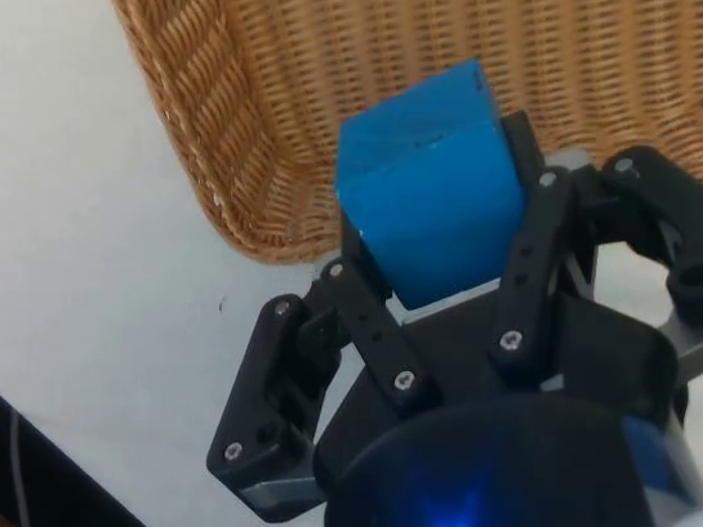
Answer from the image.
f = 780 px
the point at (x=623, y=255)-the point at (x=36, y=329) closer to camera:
the point at (x=623, y=255)
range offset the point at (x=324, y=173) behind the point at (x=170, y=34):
78 millimetres
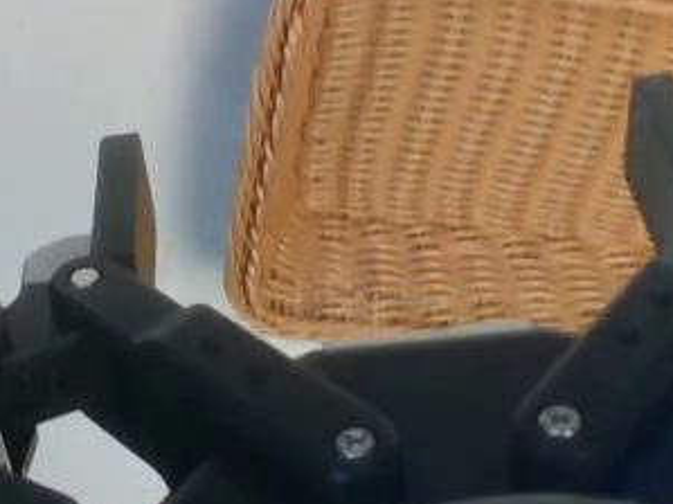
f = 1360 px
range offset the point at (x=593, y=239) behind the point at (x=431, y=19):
87 millimetres
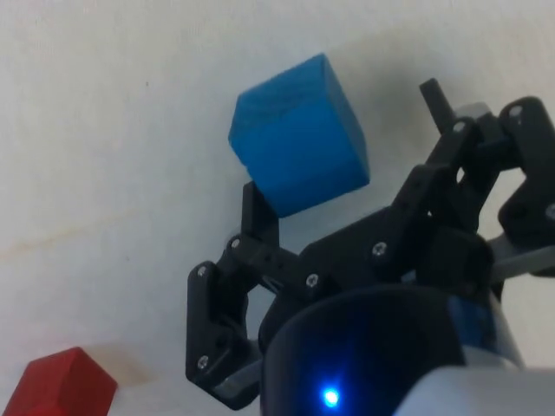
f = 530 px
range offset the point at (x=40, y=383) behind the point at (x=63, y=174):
76 millimetres
